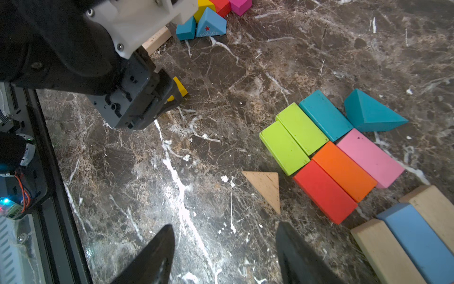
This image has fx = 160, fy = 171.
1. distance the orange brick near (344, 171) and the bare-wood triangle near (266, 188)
88 millimeters.
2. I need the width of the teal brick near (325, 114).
31 millimeters.
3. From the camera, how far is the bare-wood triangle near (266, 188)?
173 millimeters.
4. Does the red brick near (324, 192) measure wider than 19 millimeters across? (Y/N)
Y.
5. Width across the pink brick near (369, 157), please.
29 millimeters.
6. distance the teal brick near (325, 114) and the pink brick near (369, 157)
63 millimeters.
